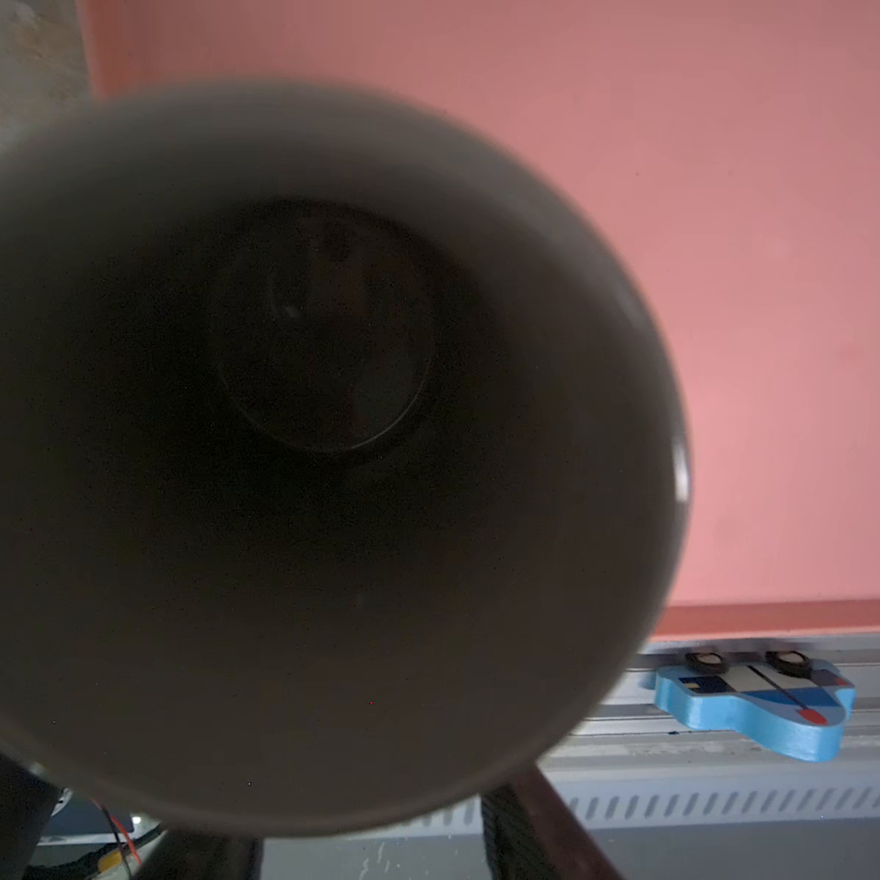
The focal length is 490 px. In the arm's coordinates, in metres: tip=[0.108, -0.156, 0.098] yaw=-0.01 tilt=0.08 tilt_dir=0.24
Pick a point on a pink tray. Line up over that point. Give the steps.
Pink tray: at (832, 169)
Spot straight below the gripper: (361, 493)
Gap right in the picture: about 0.136 m
Gap up in the picture: about 0.095 m
Picture right, in the arm's axes = (cos(yaw), sin(yaw)) = (cos(-0.01), sin(-0.01)) = (1.000, -0.010)
Picture up, in the arm's axes = (-sin(yaw), cos(yaw)) = (0.010, 1.000)
Move = gap right * picture right + gap up * picture up = 0.136 * (1.000, -0.010) + 0.095 * (0.010, 1.000) = (0.137, 0.094) m
Goal = tip + move = (0.108, -0.156) + (0.137, 0.094) = (0.245, -0.062) m
Length of the move = sqrt(0.137^2 + 0.094^2) = 0.166 m
Lined up before the move (within 0.02 m)? 0.166 >= 0.02, so no
